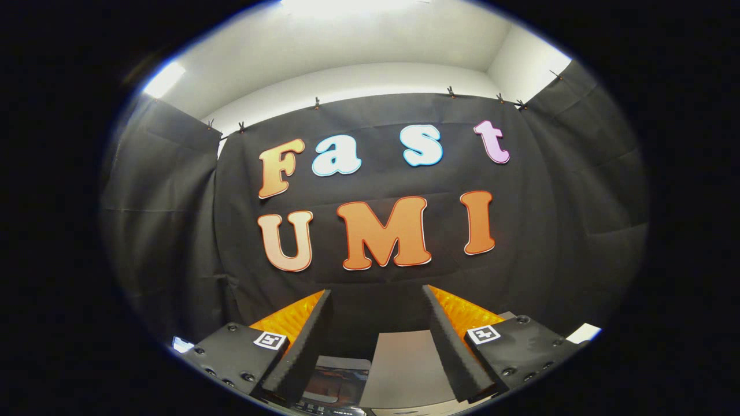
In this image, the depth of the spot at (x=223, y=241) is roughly 30.0 in.
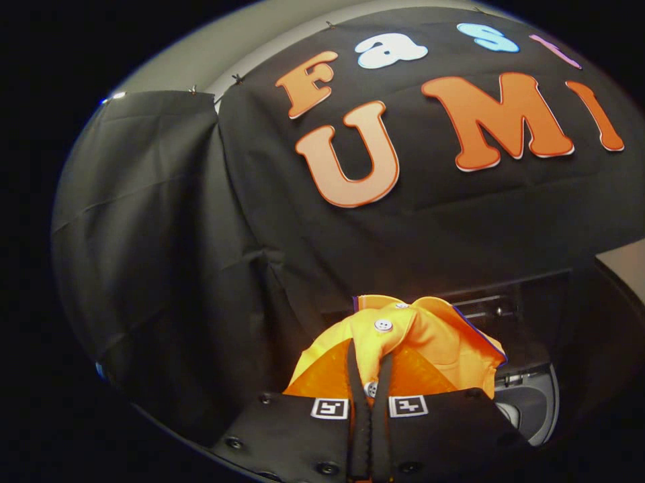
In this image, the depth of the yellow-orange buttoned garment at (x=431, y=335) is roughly 4.6 in.
